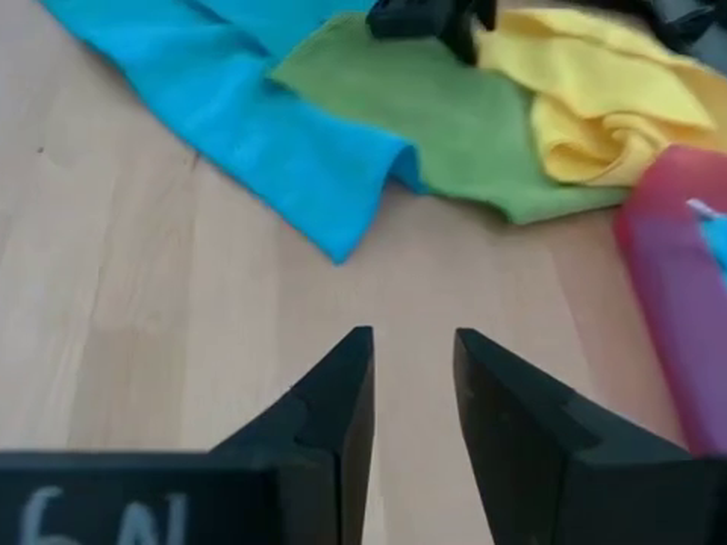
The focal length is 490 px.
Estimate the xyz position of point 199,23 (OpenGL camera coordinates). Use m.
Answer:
(-0.123, 0.187, -0.365)

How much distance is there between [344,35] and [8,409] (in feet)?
1.069

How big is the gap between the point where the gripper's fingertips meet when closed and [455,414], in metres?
0.175

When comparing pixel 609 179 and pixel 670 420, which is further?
pixel 609 179

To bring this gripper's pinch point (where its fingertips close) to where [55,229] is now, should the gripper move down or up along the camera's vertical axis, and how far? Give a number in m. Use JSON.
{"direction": "up", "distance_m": 0.042}

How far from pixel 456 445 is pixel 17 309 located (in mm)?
234

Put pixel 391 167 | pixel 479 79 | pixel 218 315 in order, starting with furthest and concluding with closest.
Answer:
pixel 479 79
pixel 391 167
pixel 218 315

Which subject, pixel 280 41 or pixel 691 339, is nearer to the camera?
pixel 691 339

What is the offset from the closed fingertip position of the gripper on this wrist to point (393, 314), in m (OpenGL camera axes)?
(0.006, -0.007, -0.183)

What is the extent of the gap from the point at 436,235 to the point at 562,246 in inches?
3.91

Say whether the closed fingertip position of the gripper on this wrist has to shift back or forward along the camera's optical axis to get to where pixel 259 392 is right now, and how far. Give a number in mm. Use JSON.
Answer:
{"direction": "forward", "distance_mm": 140}

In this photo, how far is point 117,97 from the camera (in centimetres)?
32.7

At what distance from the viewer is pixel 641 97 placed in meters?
0.393

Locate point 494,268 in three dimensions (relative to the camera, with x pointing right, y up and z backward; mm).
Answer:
(88, 3, -330)

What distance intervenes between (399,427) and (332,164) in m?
0.171

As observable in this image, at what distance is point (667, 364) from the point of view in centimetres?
32.1

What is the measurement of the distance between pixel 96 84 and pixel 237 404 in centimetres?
24.1

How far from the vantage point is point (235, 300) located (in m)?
0.273

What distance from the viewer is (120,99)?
32.7cm

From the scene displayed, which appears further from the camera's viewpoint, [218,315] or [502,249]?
[502,249]

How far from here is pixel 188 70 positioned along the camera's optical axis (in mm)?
342

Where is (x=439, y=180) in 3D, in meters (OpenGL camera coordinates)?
(0.054, 0.065, -0.348)

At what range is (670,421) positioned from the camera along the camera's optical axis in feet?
0.989

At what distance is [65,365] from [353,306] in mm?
149

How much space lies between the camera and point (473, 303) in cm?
31.1

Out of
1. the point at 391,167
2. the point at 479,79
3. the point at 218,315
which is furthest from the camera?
the point at 479,79

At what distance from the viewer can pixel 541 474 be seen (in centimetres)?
6.3
